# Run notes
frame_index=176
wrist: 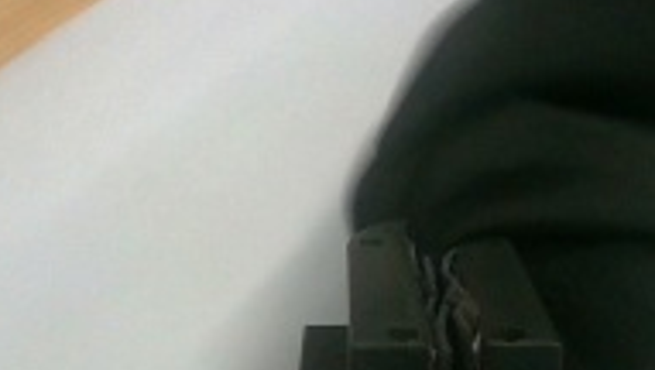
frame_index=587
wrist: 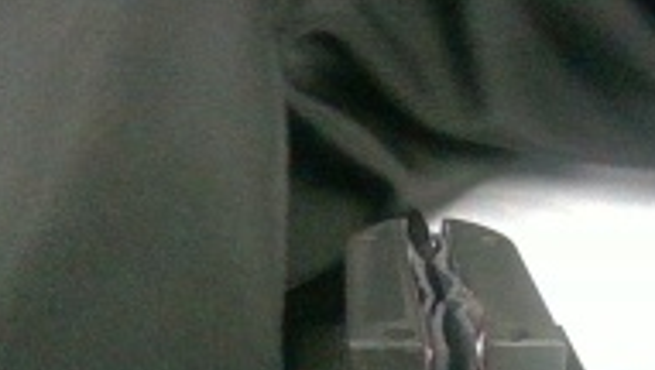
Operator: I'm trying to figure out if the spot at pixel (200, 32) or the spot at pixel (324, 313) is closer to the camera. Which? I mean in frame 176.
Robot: The spot at pixel (324, 313)
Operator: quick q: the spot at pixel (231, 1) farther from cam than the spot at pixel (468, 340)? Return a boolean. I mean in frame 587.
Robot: True
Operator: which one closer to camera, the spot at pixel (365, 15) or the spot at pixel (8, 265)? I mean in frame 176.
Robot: The spot at pixel (8, 265)
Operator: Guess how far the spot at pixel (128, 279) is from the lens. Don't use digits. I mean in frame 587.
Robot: Ten centimetres
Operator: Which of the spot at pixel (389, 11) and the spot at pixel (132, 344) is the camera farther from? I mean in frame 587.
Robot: The spot at pixel (389, 11)
